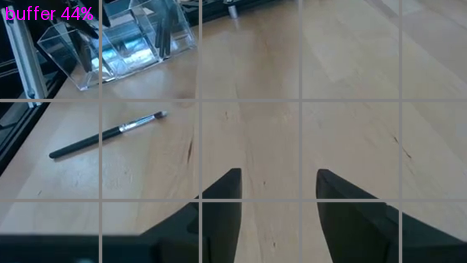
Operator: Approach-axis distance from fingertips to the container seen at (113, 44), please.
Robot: 28.9 cm
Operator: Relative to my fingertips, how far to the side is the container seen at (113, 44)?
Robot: 20.1 cm left
